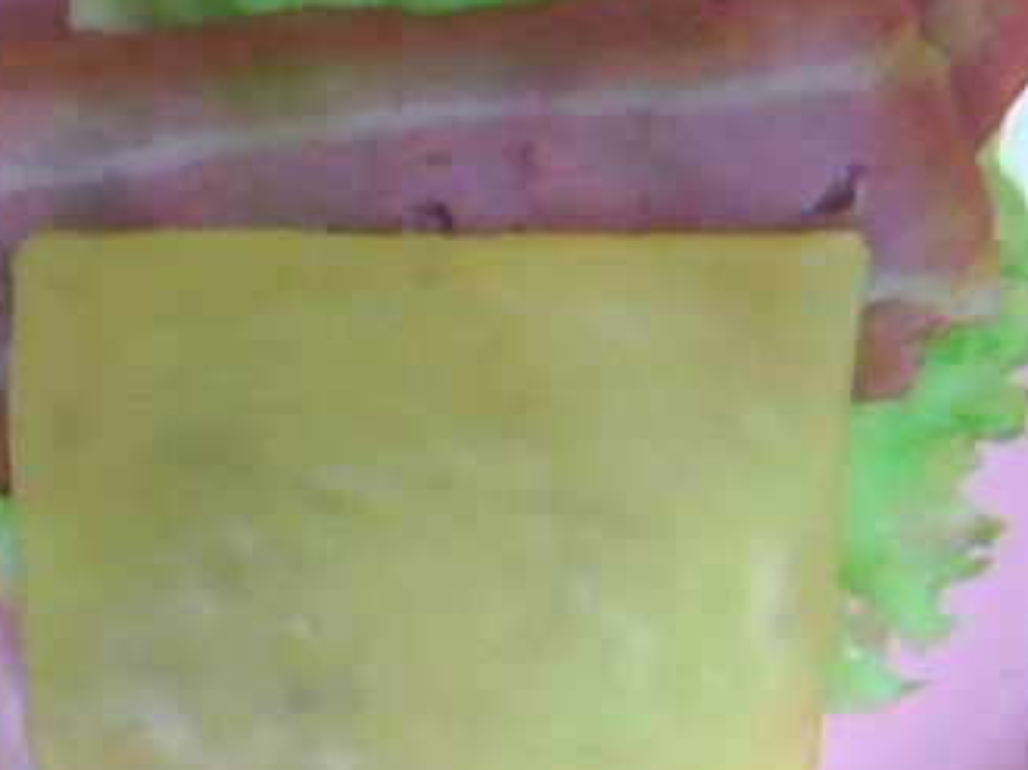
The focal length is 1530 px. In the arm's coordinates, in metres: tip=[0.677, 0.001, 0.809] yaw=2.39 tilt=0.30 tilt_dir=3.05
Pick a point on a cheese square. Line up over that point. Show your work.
Cheese square: at (428, 537)
Spot straight below the gripper: (431, 592)
Error right in the image ≈ -0.001 m
Error up in the image ≈ 0.005 m
Image right, in the arm's axes = (cos(yaw), sin(yaw)) = (cos(2.39), sin(2.39)) = (-0.731, 0.683)
Image up, in the arm's axes = (-sin(yaw), cos(yaw)) = (-0.683, -0.731)
Move = error right × image right + error up × image up = -0.001 × (-0.731, 0.683) + 0.005 × (-0.683, -0.731) = (-0.003, -0.004) m
New position = tip + move = (0.677, 0.001) + (-0.003, -0.004) = (0.674, -0.003) m
Length of the move = √((-0.003)² + (-0.004)²) = 0.005 m
Lined up already (within 0.02 m)? 0.005 < 0.02, so yes
